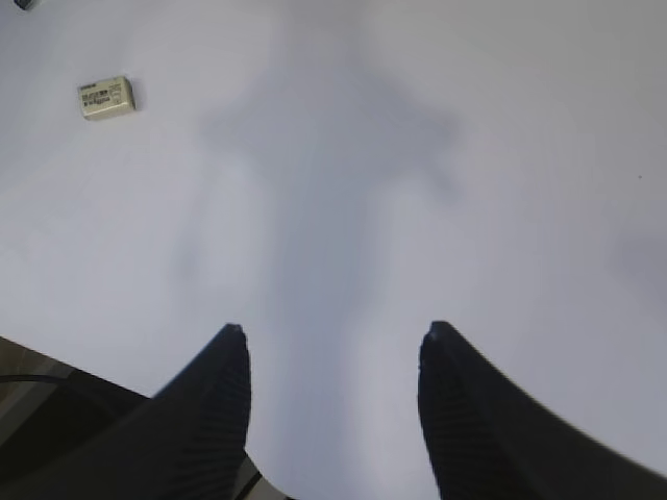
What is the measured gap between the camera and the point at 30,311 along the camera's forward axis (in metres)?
0.354

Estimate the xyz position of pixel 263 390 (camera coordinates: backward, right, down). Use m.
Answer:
(-0.342, -0.048, 0.106)

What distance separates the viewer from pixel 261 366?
34.3cm

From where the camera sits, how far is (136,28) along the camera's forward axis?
1.161 feet

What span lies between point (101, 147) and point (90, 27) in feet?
0.274

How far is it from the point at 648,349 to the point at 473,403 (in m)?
0.307

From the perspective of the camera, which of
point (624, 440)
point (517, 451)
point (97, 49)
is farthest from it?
point (97, 49)

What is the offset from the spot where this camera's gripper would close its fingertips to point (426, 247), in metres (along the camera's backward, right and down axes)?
(-0.217, 0.062, -0.014)

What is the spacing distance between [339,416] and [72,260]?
8.24 inches

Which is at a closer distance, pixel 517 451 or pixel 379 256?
pixel 517 451

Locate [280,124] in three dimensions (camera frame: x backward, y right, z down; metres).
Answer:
(-0.346, -0.037, -0.072)

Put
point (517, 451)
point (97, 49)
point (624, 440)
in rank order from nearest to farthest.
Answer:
point (517, 451) → point (624, 440) → point (97, 49)

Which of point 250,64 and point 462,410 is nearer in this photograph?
point 462,410

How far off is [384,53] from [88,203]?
0.740 feet

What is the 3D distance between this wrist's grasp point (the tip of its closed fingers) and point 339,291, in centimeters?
22.0

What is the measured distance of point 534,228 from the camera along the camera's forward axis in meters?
0.335

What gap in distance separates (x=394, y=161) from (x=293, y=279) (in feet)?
0.341

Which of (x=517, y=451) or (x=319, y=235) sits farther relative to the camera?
(x=319, y=235)

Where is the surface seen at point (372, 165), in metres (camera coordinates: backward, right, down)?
(-0.342, 0.025, -0.044)

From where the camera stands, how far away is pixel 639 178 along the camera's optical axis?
332 mm

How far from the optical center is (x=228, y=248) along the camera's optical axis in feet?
1.135

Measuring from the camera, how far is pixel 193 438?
7.8 centimetres

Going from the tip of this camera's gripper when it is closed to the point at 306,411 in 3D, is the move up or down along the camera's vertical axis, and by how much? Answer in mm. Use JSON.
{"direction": "down", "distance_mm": 95}

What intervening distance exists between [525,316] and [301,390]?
6.08 inches

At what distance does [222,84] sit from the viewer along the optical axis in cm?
34.9

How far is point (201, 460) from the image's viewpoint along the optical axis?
0.270 feet

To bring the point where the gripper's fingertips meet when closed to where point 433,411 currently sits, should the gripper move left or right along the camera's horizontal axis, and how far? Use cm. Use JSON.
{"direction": "right", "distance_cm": 2.1}
